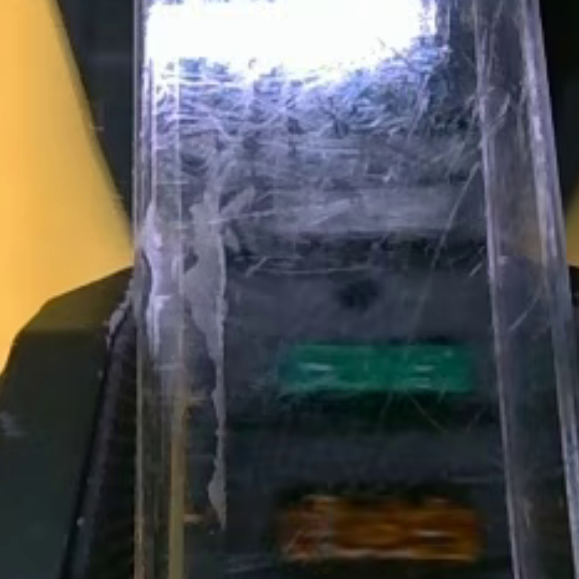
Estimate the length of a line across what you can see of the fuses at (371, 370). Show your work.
Actual size: about 1.8 cm
Edges: (279, 370), (470, 370)
Size in pixels = 470 - 279 = 191 px
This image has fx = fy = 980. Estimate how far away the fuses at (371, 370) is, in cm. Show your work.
Depth = focal length * actual size / size in pixels = 980 * 1.8 / 191 = 9.2 cm
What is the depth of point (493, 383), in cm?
9.0
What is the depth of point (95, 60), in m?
0.123
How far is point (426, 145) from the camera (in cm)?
9.6
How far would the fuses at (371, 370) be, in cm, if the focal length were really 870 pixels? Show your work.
Depth = focal length * actual size / size in pixels = 870 * 1.8 / 191 = 8.2 cm
